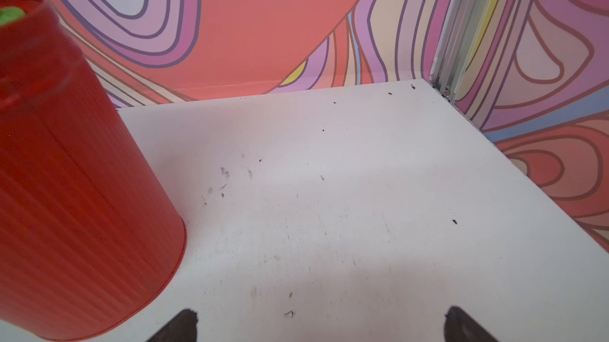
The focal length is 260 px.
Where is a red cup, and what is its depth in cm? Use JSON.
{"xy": [77, 227], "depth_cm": 12.2}
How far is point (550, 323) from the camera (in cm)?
17.1
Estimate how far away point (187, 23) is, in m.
0.345
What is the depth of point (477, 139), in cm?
31.6
